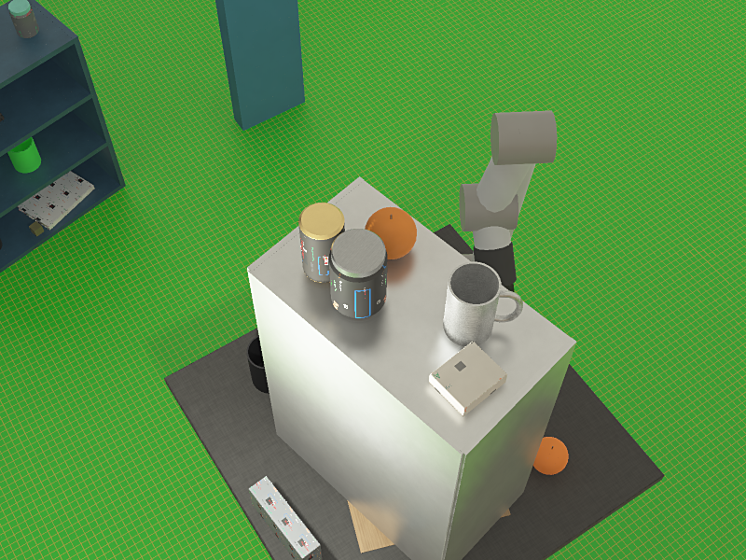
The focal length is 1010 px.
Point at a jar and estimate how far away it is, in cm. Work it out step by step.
Position in the image: (358, 273)
Edges: (329, 273), (386, 273)
Size in pixels = 386 − 329 = 57 px
Actual size ≈ 8.0 cm
Distance = focal length × actual size / size in pixels = 1010 × 8.0 / 57 = 141.8 cm
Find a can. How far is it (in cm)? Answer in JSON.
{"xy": [319, 238], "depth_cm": 143.6}
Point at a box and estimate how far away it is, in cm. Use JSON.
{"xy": [283, 522], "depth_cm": 186.0}
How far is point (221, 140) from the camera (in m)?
3.58
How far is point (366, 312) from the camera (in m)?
1.48
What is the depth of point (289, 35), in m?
3.38
